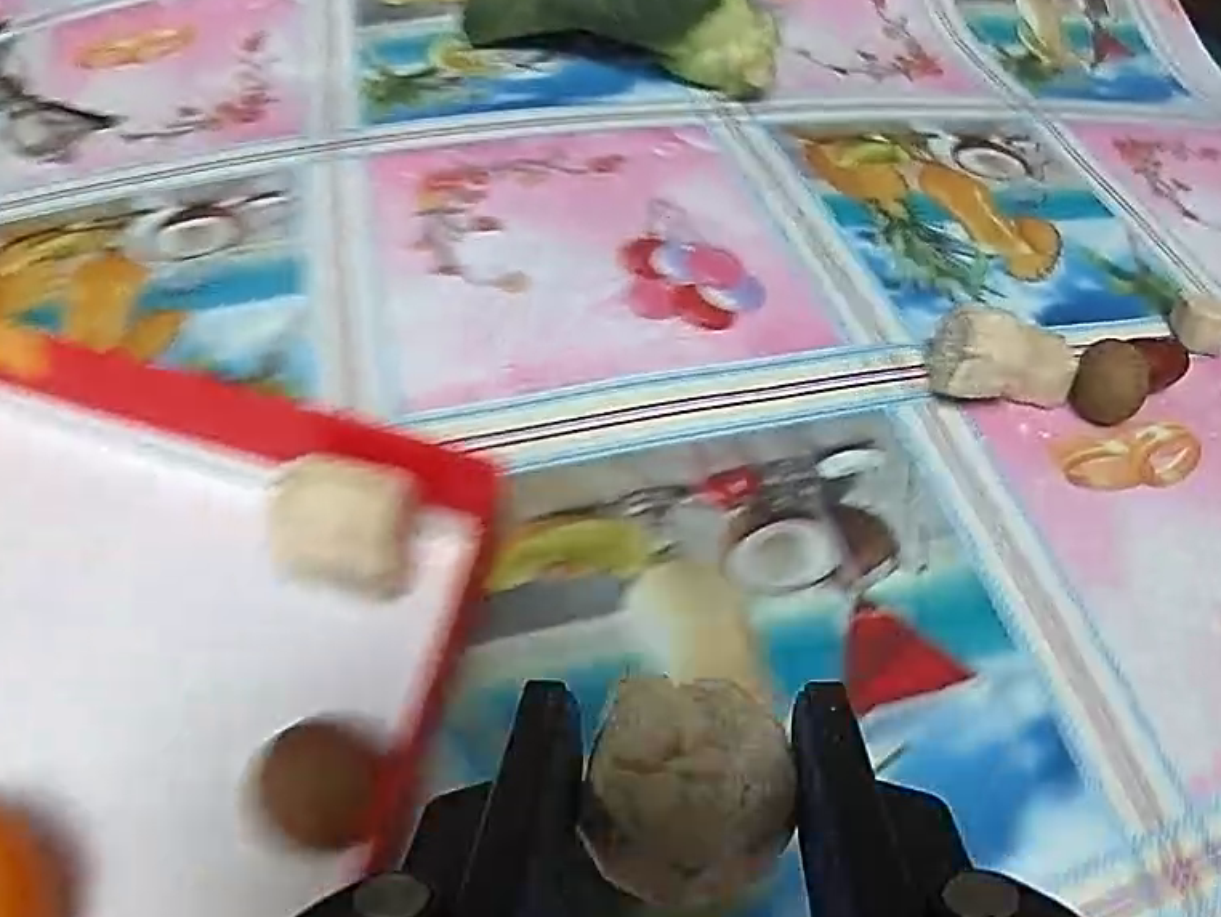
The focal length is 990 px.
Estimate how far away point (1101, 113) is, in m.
0.39
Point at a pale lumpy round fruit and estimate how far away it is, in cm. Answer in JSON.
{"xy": [686, 789], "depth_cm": 10.4}
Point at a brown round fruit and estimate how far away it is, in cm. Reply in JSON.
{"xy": [322, 779], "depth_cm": 14.3}
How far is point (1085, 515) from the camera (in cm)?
22.8
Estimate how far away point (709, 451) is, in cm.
22.8
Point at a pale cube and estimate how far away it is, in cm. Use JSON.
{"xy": [340, 526], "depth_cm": 17.5}
